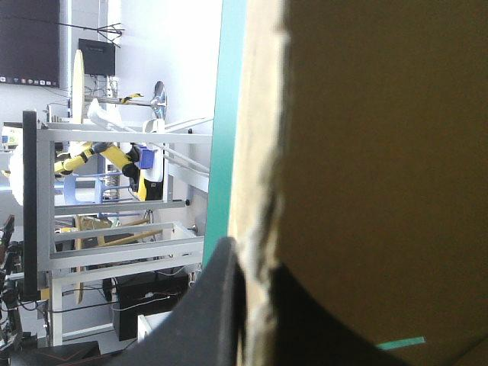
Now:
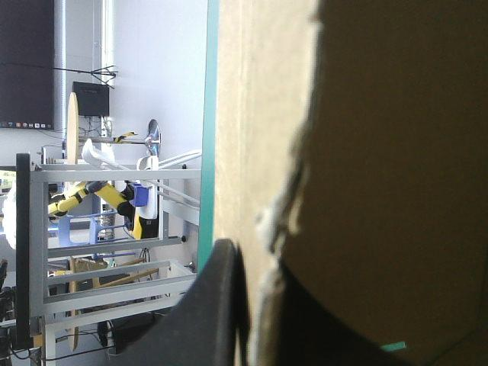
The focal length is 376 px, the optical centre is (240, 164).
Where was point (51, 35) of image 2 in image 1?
out of view
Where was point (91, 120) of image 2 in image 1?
[97, 79]
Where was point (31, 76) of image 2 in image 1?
[36, 31]
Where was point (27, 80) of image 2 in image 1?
[32, 35]
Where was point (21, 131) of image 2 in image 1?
[27, 88]
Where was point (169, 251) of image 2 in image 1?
[173, 213]
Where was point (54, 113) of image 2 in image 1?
[59, 70]
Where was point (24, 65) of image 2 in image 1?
[29, 19]
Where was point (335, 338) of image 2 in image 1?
on the gripper
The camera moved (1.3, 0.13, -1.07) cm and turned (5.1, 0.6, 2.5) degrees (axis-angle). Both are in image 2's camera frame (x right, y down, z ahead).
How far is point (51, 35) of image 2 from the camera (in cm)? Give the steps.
Same point in image 1: out of view, so can't triangulate
Depth by eye ≈ 409.3 cm
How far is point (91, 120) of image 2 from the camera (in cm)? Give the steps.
Same point in image 1: (97, 79)
Lens distortion: small
Without the rotation = (97, 79) rotated by (-5.1, -0.6, -2.5) degrees = (92, 120)
Disparity in x = 92 − 91 = 1 px, too small to triangulate
Depth by eye ≈ 435.4 cm
